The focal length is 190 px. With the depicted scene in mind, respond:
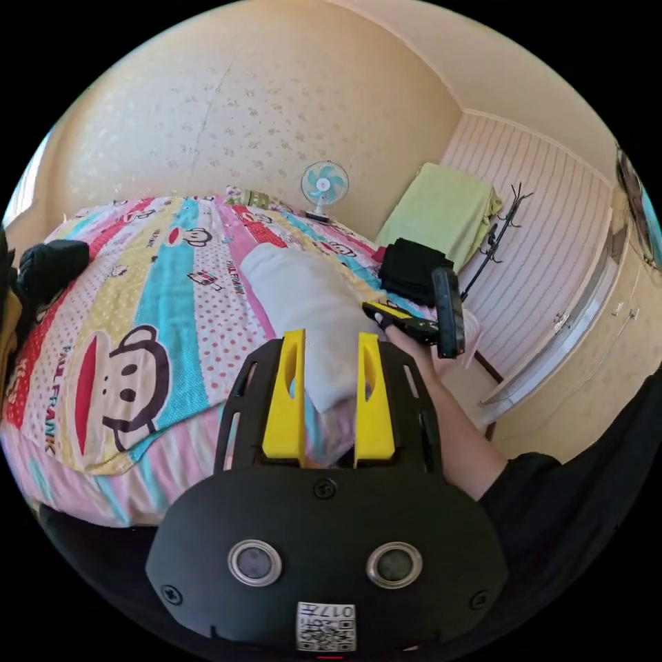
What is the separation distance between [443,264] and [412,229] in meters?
1.69

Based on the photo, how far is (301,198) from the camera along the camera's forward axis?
1.49 meters

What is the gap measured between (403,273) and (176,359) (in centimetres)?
75.8

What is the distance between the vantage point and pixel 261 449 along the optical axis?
6.2 cm

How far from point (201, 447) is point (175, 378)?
0.10 metres

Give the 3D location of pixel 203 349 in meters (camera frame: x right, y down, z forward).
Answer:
(-0.198, 0.018, 0.258)

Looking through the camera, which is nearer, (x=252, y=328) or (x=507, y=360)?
(x=252, y=328)

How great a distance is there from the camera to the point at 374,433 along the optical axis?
0.222ft

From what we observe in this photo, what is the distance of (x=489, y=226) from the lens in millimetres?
1539

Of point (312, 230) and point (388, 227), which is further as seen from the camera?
point (388, 227)

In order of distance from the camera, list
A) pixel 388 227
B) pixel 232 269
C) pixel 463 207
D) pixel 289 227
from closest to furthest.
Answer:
pixel 232 269
pixel 289 227
pixel 463 207
pixel 388 227

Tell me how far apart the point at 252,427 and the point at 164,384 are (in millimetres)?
226

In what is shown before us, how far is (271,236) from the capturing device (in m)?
0.76

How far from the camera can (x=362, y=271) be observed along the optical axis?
0.82 meters

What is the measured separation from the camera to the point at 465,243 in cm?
171.6

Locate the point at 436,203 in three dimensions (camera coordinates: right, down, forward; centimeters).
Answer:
(120.0, -155.0, 175.3)

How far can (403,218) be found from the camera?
2056mm

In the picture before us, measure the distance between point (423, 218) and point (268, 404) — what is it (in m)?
2.55

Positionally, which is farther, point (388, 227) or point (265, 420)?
point (388, 227)

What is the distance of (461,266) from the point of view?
187.2 centimetres

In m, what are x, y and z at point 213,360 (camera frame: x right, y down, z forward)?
(-0.173, 0.034, 0.251)

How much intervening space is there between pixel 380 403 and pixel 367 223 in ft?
8.47

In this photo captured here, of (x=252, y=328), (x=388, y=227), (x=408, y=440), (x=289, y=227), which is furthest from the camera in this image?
(x=388, y=227)
